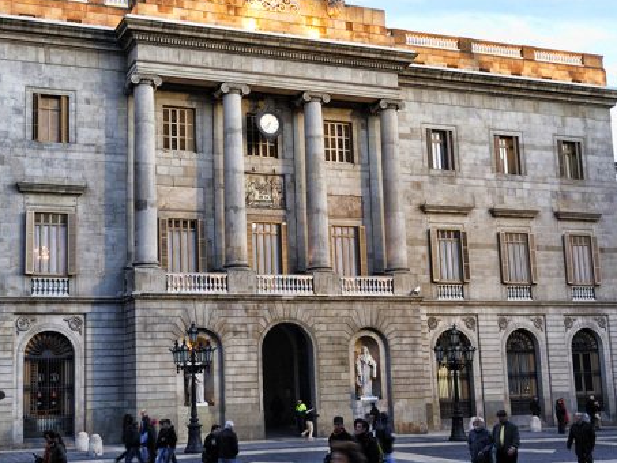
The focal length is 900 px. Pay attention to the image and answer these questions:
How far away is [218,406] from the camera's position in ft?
111

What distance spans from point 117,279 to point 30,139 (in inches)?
248

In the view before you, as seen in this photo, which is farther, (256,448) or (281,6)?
(281,6)

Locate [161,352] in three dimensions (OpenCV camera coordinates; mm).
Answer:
(-5397, 4435, 32956)

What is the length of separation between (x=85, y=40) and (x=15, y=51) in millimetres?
2651

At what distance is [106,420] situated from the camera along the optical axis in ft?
110

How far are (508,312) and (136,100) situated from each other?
748 inches

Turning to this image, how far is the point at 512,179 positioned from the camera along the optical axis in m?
42.5

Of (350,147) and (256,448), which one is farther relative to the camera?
(350,147)

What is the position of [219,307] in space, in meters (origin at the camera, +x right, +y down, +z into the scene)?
(-3.36, 2.88, 34.10)

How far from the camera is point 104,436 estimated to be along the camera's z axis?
110 feet

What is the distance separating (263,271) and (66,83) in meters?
10.7

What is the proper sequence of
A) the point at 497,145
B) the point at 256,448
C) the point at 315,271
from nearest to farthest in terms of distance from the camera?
the point at 256,448, the point at 315,271, the point at 497,145

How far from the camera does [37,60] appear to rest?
116ft

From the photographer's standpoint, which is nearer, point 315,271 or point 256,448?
point 256,448

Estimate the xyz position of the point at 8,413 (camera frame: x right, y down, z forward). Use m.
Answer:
(-10.82, 6.58, 32.52)

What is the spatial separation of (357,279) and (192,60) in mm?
11010

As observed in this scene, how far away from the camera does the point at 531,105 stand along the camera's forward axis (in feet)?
144

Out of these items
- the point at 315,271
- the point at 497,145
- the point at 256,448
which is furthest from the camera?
the point at 497,145

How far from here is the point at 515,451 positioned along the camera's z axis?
1646 centimetres

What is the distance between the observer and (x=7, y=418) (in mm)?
32482

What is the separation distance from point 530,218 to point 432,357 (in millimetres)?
8683

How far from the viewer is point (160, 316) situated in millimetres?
33160
